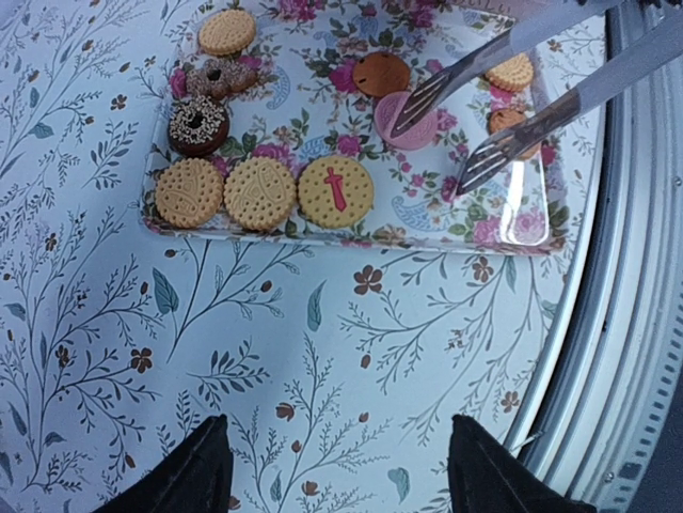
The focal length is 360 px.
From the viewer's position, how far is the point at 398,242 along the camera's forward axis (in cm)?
22.4

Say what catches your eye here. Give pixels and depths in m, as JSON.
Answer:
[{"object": "pink cookie", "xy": [392, 123], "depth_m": 0.239}, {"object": "floral tray", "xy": [422, 219], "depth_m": 0.232}]

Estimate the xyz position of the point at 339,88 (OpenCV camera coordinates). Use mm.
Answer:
(1, -119, 247)

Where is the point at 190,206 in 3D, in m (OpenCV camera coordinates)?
(-0.096, -0.029, 0.221)

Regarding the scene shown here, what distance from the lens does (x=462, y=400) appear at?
21.5cm

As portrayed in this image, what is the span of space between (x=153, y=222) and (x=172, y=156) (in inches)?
2.07

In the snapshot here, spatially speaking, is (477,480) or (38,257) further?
(38,257)

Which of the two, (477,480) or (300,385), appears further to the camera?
(300,385)

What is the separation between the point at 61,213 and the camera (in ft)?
0.767

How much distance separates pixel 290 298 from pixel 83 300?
0.159m

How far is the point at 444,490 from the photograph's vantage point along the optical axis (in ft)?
0.669

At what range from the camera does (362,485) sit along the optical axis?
0.205 metres

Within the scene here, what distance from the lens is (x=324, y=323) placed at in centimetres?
22.3

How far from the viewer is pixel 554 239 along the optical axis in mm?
225

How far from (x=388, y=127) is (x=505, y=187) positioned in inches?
3.64

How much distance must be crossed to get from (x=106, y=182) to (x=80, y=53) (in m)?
0.164

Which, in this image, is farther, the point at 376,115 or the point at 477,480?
the point at 376,115

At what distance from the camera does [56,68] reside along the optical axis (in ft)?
0.850
